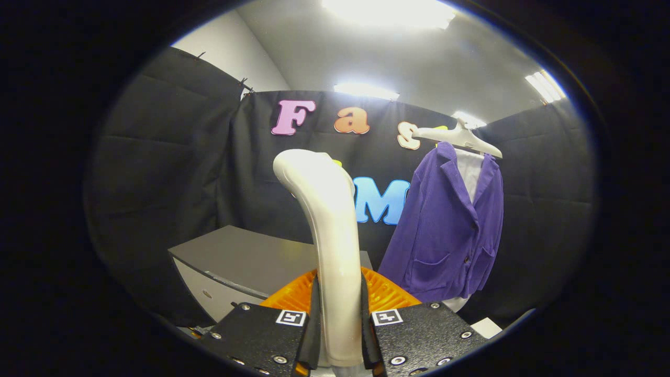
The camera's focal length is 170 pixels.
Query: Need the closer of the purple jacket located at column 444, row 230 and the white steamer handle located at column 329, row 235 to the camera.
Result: the white steamer handle
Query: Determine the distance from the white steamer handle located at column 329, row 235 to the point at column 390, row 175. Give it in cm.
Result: 95.7 cm
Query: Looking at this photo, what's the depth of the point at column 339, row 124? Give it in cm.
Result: 102.9 cm
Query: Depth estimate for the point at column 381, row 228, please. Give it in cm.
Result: 99.4 cm
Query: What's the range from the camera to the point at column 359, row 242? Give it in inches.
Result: 39.8 in
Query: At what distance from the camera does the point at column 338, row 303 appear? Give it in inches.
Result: 3.5 in
